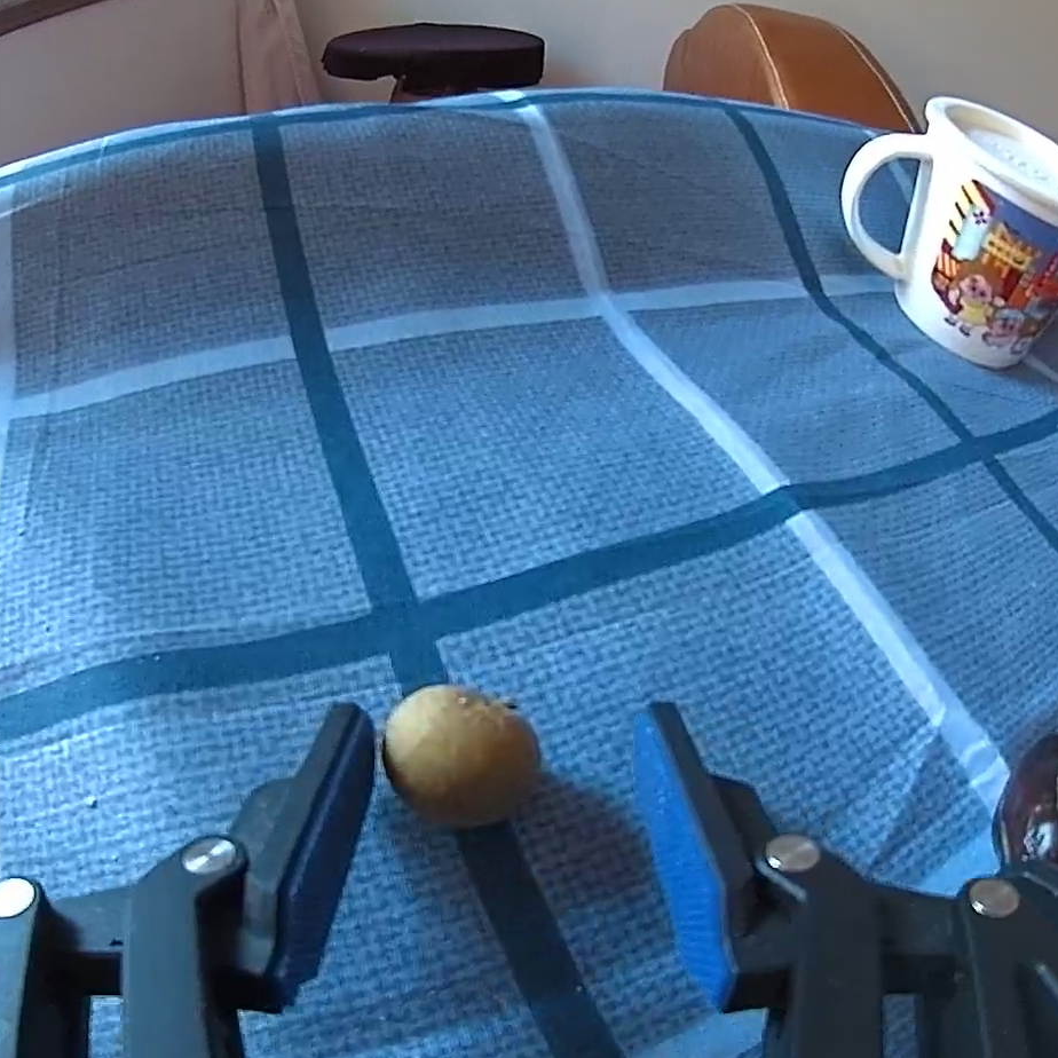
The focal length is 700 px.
the tan fruit aperture needed (centimeters): 2.6
foreground pick, the blue checked tablecloth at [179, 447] vs the tan fruit: tan fruit
distance camera to the lidded cartoon mug (centimeters): 20.8
